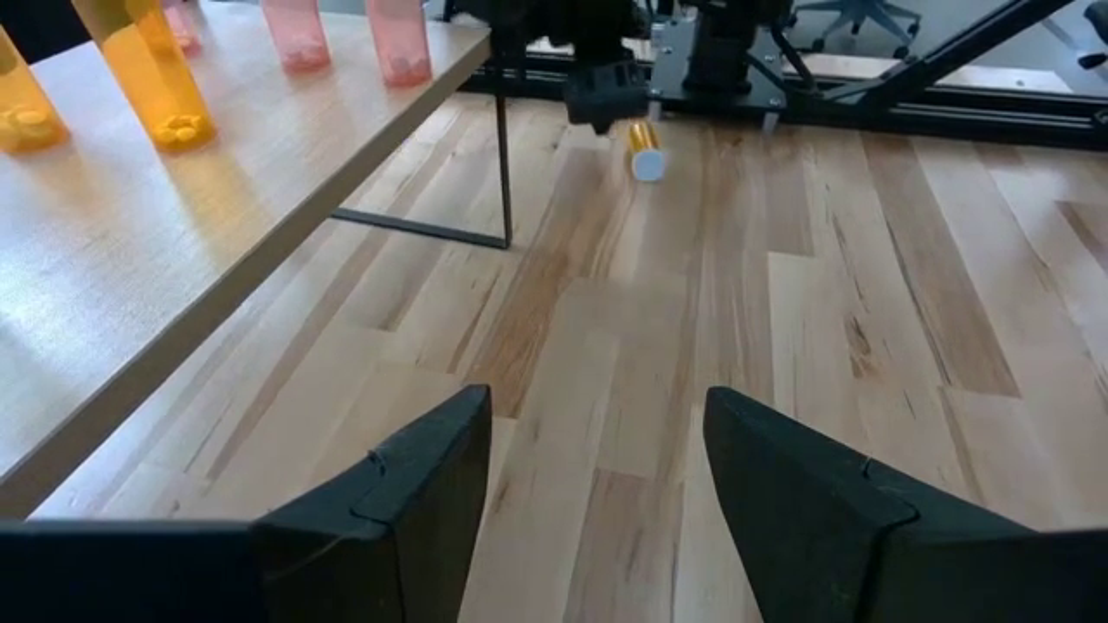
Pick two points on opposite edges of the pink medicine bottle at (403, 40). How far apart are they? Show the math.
Real size ≈ 2.2 cm
Edge pixels: (376, 45), (427, 37)
Apparent size = √((427 − 376)² + (45 − 37)²) = 52 px
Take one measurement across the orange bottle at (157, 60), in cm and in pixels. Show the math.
Real size ≈ 2.3 cm
Edge pixels: (120, 83), (178, 49)
Apparent size = √((178 − 120)² + (83 − 49)²) = 67 px
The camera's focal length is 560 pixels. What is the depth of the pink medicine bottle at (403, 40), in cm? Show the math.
Distance = focal length × real size ÷ apparent size = 560 × 2.2 ÷ 52 = 23.7 cm
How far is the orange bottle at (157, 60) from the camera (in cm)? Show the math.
Distance = focal length × real size ÷ apparent size = 560 × 2.3 ÷ 67 = 19.2 cm
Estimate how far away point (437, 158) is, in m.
0.49
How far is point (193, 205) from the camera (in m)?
0.18
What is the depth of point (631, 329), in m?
0.34
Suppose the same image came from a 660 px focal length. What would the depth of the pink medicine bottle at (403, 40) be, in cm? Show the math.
Distance = focal length × real size ÷ apparent size = 660 × 2.2 ÷ 52 = 27.9 cm
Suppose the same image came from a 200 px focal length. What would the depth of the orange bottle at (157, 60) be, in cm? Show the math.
Distance = focal length × real size ÷ apparent size = 200 × 2.3 ÷ 67 = 6.9 cm
